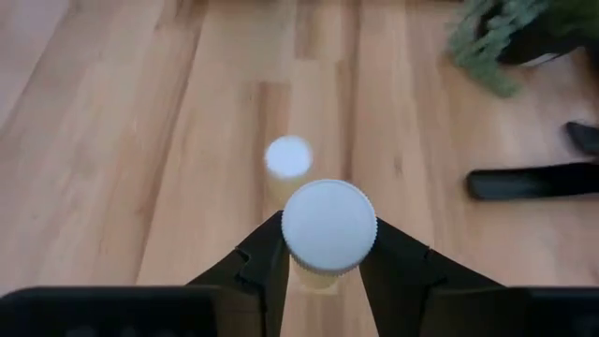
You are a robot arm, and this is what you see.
Estimate the white cap at x=329, y=227's real width, not how big it looks in the image. I need it in cm. Format: JSON
=> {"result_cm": 2.6}
